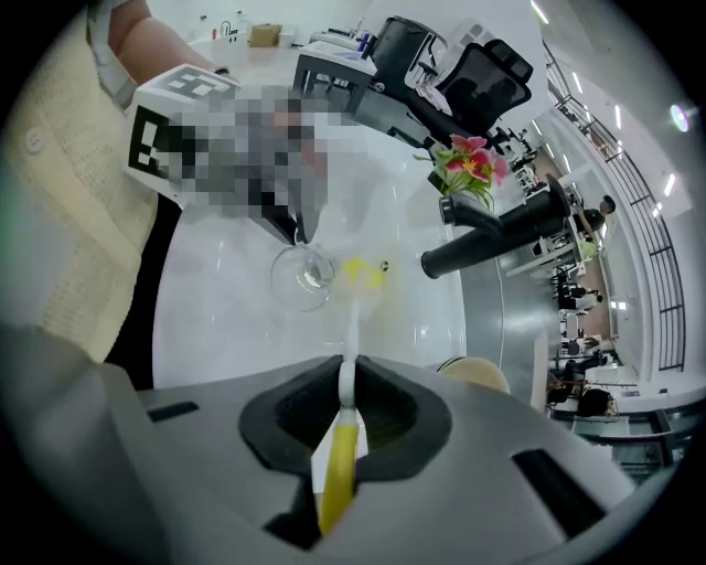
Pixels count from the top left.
Question: From the viewpoint of this shot, is the brush at (349, 363) under 0.16 meters away?
Answer: yes

Question: What distance separates the spot at (275, 159) from the camera? Roughly is fine.
Answer: The camera is separated from the spot at (275, 159) by 0.11 meters.

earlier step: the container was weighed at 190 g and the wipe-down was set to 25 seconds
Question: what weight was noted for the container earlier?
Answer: the container was weighed at 190 g.

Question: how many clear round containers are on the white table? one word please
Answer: one

Question: Along the viewing direction, how far away is the spot at (434, 263)? Roughly is fine.
Answer: The z-distance from the camera to the spot at (434, 263) is 0.22 meters.

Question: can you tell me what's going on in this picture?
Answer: a gripper holds a tool over a shiny white table with a clear container, a yellow mess and some pink flowers, with a person on the left and a bright office-like room behind.

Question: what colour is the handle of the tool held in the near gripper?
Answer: yellow

